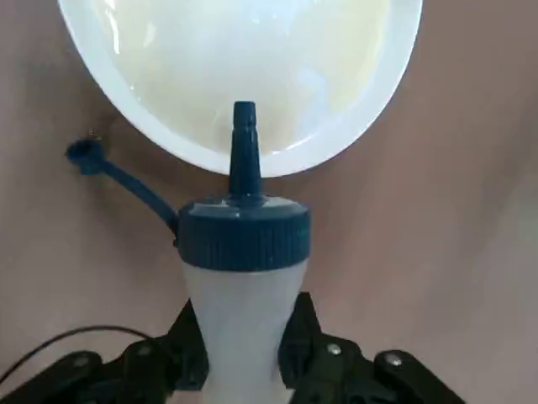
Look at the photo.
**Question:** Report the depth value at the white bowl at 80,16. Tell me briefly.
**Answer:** About 0.138m from the camera.

